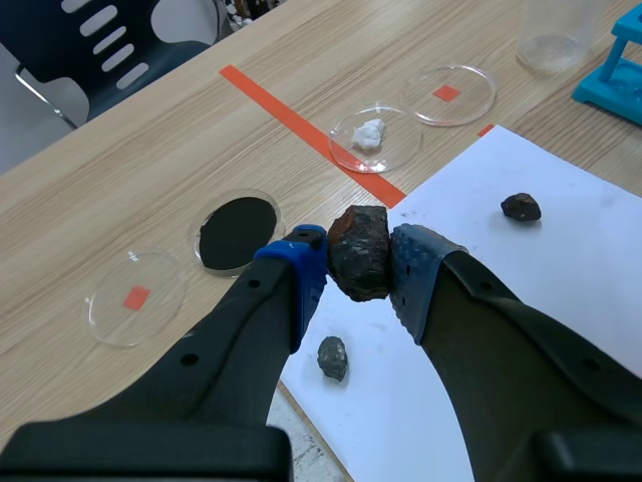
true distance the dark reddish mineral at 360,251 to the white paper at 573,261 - 23 cm
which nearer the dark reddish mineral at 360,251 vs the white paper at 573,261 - the dark reddish mineral
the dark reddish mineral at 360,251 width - 2 cm
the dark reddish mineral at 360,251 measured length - 4 cm
